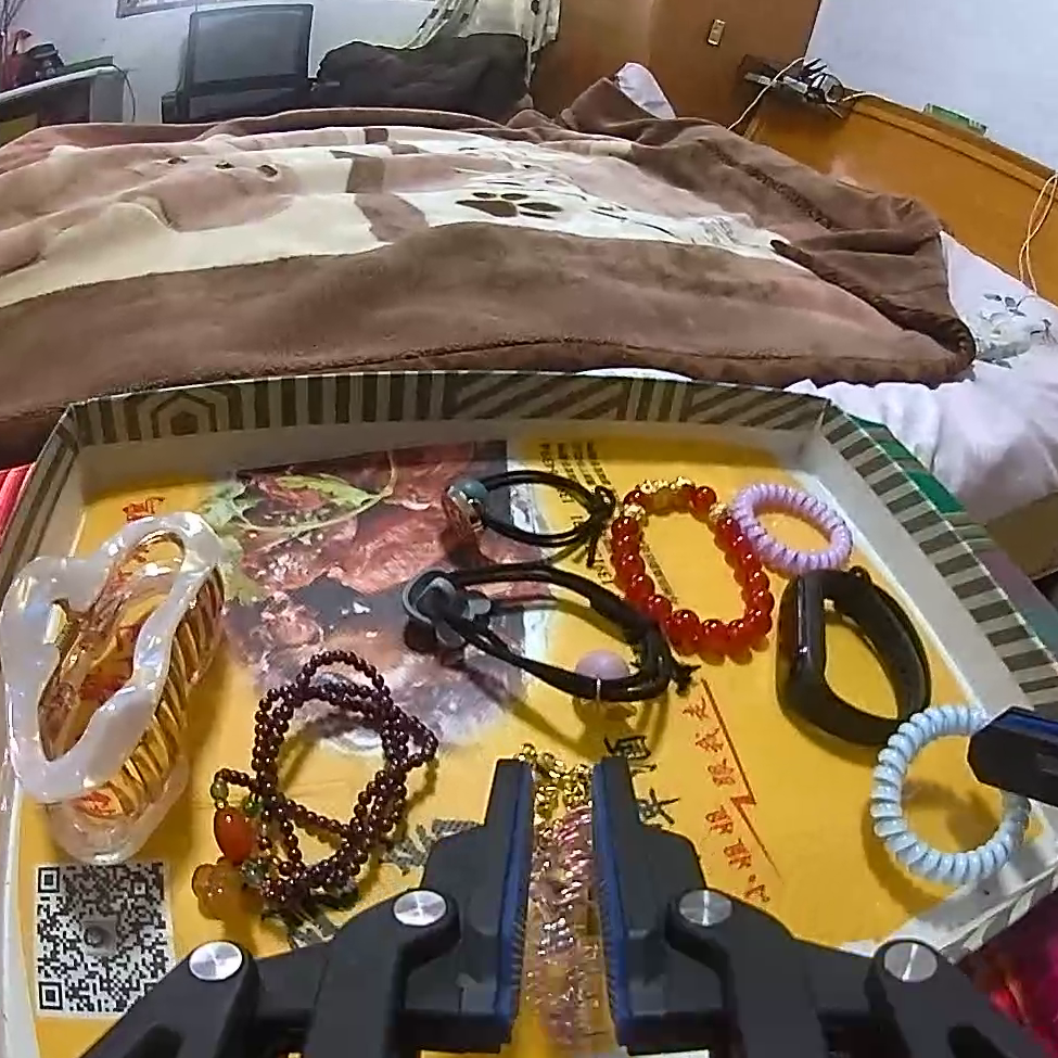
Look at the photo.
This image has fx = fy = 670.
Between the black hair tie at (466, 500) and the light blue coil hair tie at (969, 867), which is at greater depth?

black hair tie

